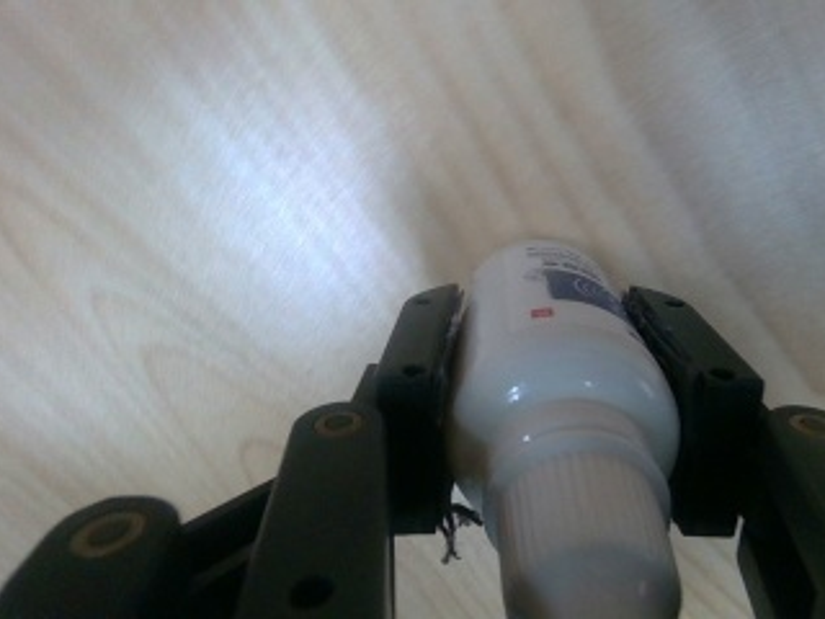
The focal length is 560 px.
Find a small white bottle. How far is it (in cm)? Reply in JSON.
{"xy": [565, 385], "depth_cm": 7.2}
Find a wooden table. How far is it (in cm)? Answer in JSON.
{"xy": [197, 194], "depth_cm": 11.0}
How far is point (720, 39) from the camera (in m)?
0.104
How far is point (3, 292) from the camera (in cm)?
11.6
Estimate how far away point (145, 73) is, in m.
0.102
